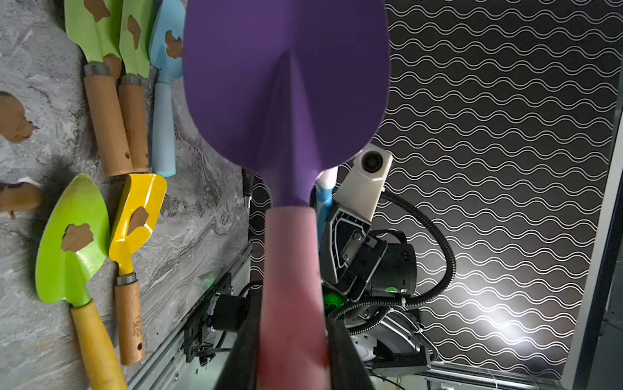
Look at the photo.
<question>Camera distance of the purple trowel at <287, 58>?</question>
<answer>About 102 mm from the camera.</answer>
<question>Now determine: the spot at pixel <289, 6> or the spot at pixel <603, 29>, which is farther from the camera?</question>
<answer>The spot at pixel <603, 29> sits farther back.</answer>
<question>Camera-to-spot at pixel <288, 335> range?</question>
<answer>Depth: 78 mm.</answer>
